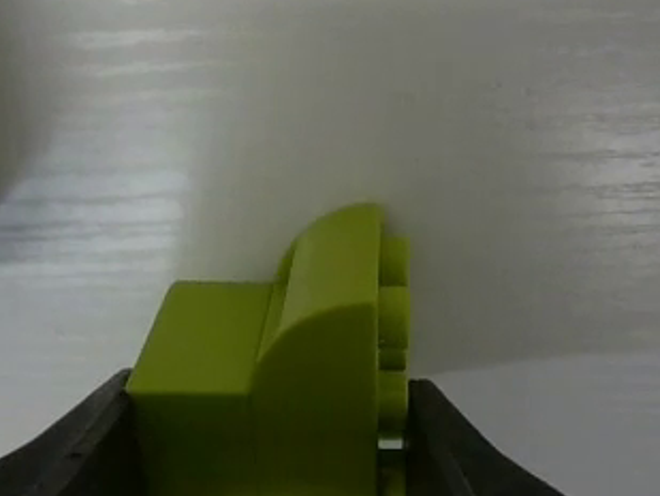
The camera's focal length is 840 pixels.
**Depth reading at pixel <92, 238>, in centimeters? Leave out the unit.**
14.7

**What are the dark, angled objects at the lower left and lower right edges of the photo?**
They appear to be the fingers of the gripper.

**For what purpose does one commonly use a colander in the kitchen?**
A colander is commonly used to drain water from foods such as pasta or washed vegetables.

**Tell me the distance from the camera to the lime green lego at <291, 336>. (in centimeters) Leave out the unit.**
11.8

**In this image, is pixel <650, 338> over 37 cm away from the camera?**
no

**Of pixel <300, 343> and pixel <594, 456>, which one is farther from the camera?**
pixel <594, 456>

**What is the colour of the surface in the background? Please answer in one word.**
White

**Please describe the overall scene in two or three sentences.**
A dark gripper holds lime green toy building blocks, one of which has a curved side, near the bottom of the view. Behind them is a pale, glossy surface with faint streaks, shadows and reflected light.

